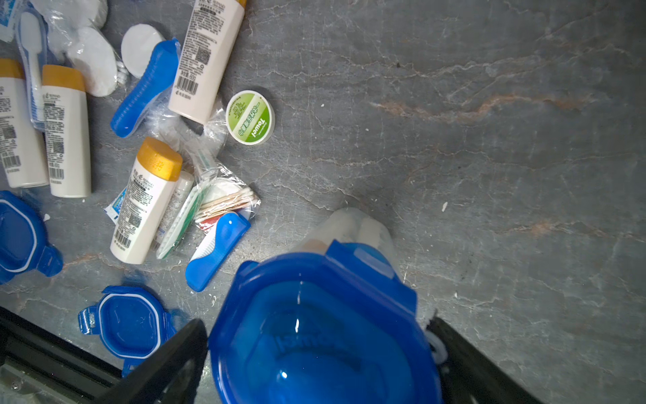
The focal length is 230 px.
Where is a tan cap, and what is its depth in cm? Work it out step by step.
Pixel: (158, 157)
Edges: (140, 149), (180, 169)
Size in pixels = sqrt((180 - 140)**2 + (169 - 149)**2) = 45 px
Actual size ~ 3.7 cm
Depth = focal length * actual size / size in pixels = 230 * 3.7 / 45 = 18.9 cm
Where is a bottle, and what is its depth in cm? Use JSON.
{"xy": [216, 19], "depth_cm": 18.9}
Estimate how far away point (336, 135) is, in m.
0.21
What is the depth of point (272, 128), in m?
0.21
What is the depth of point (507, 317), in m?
0.22
